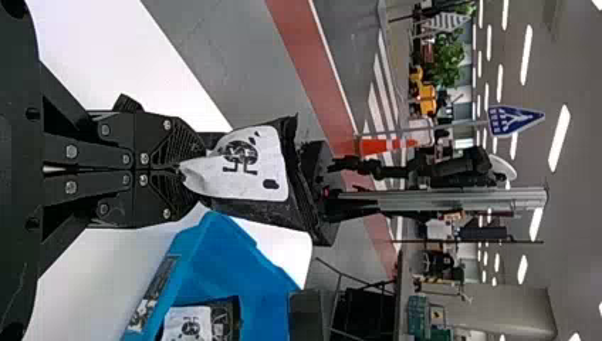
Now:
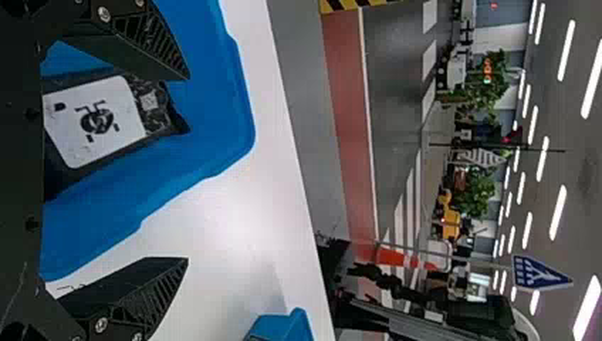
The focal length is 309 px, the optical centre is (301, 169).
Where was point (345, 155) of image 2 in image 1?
[297, 54]
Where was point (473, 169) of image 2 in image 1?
[439, 38]
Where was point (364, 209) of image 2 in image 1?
[334, 107]
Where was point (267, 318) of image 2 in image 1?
[182, 235]
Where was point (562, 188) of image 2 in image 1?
[528, 29]
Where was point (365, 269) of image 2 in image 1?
[344, 162]
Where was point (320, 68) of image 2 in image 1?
out of view
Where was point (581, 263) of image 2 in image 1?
[552, 96]
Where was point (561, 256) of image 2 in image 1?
[533, 96]
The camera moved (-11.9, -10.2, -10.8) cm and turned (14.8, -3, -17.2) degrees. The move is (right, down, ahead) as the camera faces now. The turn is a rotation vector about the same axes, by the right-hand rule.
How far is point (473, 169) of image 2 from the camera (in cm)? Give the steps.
Match in image 1: (439, 38)
Lens distortion: small
Without the rotation = (439, 38) rotated by (-14.8, 3, 17.2) degrees = (471, 168)
Disparity in x = 471 - 473 = -2 px, too small to triangulate
Depth ≈ 1119.0 cm
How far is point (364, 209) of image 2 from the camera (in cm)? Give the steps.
Match in image 1: (334, 107)
Lens distortion: small
Without the rotation = (334, 107) rotated by (-14.8, 3, 17.2) degrees = (355, 201)
Disparity in x = 355 - 364 = -9 px, too small to triangulate
Depth ≈ 354.5 cm
